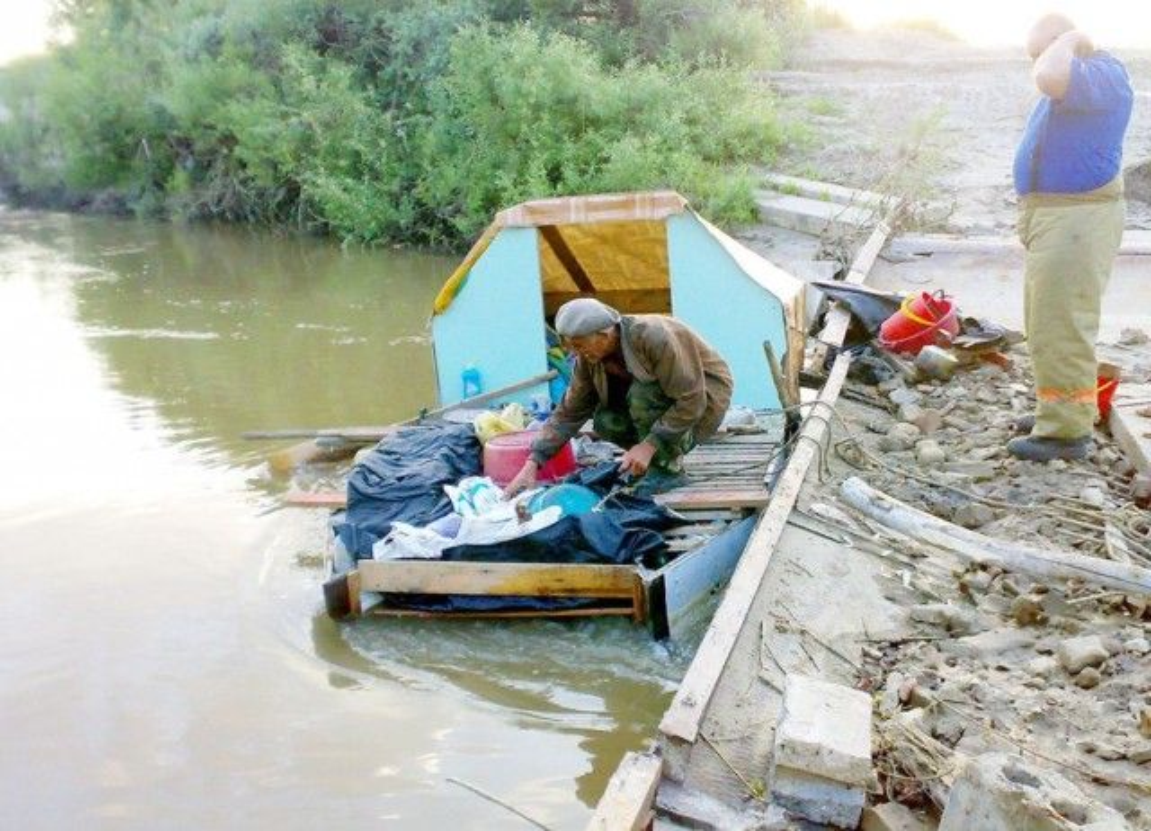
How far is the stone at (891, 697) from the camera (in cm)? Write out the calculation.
Edges: (899, 672), (886, 716)
True size ≈ 15.3 cm
Size in pixels = sqrt((899 - 886)^2 + (716 - 672)^2) = 46 px
Focal length ≈ 1070 px
Distance = focal length * true size / size in pixels = 1070 * 15.3 / 46 = 355.9 cm
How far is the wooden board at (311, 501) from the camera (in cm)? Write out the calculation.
Edges: (283, 498), (346, 501)
True size ≈ 35.3 cm
Size in pixels = sqrt((346 - 283)^2 + (501 - 498)^2) = 63 px
Distance = focal length * true size / size in pixels = 1070 * 35.3 / 63 = 599.5 cm
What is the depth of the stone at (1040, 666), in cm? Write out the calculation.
Edges: (1025, 666), (1058, 666)
True size ≈ 11.7 cm
Size in pixels = 1058 - 1025 = 33 px
Distance = focal length * true size / size in pixels = 1070 * 11.7 / 33 = 379.4 cm
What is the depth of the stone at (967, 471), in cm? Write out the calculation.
Edges: (943, 471), (998, 471)
True size ≈ 28.4 cm
Size in pixels = 998 - 943 = 55 px
Distance = focal length * true size / size in pixels = 1070 * 28.4 / 55 = 552.5 cm
